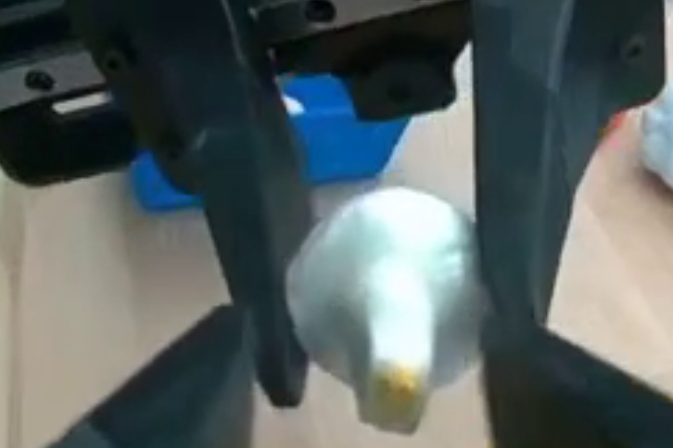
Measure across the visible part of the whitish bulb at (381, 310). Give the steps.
True size ≈ 2.7 cm
Opposite edges: (328, 372), (465, 215)
Size in the image = √((465 − 328)² + (372 − 215)²) = 208 px
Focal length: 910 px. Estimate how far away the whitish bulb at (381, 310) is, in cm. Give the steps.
Depth = focal length × true size / size in the image = 910 × 2.7 / 208 = 11.8 cm
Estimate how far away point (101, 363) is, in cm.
37.3
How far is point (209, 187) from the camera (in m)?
0.134
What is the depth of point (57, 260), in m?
0.412
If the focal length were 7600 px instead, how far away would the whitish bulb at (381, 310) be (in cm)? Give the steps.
Depth = focal length × true size / size in the image = 7600 × 2.7 / 208 = 98.7 cm
